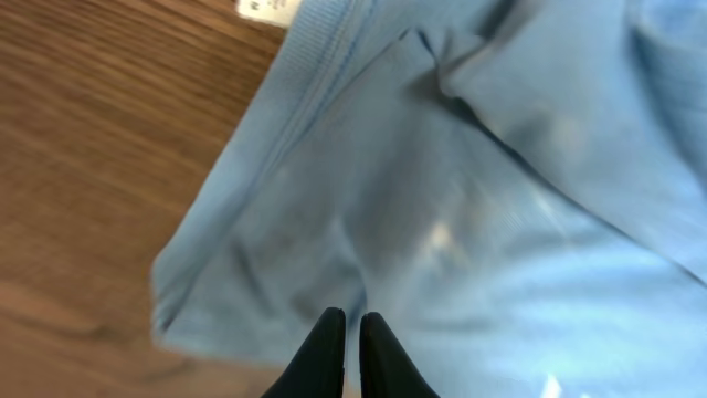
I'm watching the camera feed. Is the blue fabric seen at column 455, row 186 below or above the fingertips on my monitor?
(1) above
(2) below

1

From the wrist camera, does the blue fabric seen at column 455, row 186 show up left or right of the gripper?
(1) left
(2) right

2

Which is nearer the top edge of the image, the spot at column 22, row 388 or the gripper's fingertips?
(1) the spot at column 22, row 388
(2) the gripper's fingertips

2

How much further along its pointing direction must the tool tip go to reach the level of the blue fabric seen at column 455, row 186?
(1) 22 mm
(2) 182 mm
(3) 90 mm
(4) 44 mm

4

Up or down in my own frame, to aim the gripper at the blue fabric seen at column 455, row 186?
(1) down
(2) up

2

